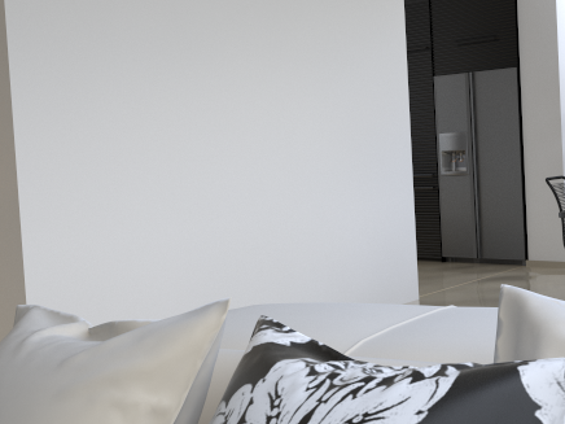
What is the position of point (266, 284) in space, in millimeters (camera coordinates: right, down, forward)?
(-96, 440, 6977)

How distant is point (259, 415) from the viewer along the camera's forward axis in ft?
4.57

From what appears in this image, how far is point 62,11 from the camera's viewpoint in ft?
18.5

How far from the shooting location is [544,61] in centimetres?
1002

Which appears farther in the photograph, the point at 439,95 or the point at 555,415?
the point at 439,95

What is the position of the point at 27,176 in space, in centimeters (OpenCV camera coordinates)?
(-118, -16, 544)

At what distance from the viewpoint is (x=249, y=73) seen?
6.87m

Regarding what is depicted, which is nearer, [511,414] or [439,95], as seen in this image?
[511,414]

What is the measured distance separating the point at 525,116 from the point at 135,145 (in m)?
5.14

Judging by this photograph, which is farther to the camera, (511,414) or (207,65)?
(207,65)

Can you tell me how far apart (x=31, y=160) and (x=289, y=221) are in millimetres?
2134

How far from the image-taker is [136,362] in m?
1.54

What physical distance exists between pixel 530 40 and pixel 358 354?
28.6 feet

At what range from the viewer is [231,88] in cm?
673

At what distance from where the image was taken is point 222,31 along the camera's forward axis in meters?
6.66

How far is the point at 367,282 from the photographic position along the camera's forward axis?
7951 millimetres

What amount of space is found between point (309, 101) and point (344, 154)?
526 mm

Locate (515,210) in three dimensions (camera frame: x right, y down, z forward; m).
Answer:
(2.12, -0.01, 10.37)

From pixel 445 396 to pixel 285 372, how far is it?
0.26 metres

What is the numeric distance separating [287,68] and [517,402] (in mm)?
6058

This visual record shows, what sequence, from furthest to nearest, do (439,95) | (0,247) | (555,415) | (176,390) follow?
(439,95) > (0,247) > (176,390) > (555,415)

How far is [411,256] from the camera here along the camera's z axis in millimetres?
8479

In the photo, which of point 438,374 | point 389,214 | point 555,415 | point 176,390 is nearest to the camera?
point 555,415
